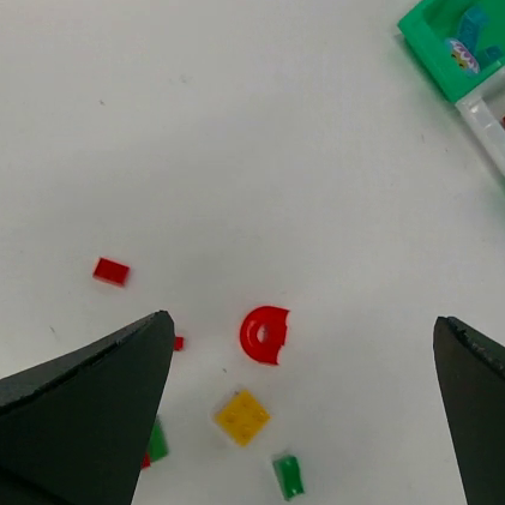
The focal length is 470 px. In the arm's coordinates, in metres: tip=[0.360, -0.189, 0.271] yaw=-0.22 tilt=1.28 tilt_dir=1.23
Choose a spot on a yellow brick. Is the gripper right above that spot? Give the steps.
Yellow brick: at (244, 415)
Going straight down, the gripper lands at: (192, 398)
Error right in the picture ~ 0.039 m
Error up in the picture ~ -0.013 m
Picture right, in the arm's axes = (cos(yaw), sin(yaw)) = (cos(-0.22), sin(-0.22)) = (0.976, -0.218)
Picture up, in the arm's axes = (-sin(yaw), cos(yaw)) = (0.218, 0.976)
Move = error right * picture right + error up * picture up = 0.039 * (0.976, -0.218) + (-0.013) * (0.218, 0.976) = (0.035, -0.021) m
Goal = tip + move = (0.360, -0.189) + (0.035, -0.021) = (0.395, -0.210) m
Length of the move = sqrt(0.035**2 + (-0.021)**2) = 0.041 m
Lined up (within 0.02 m)? 0.041 >= 0.02, so no
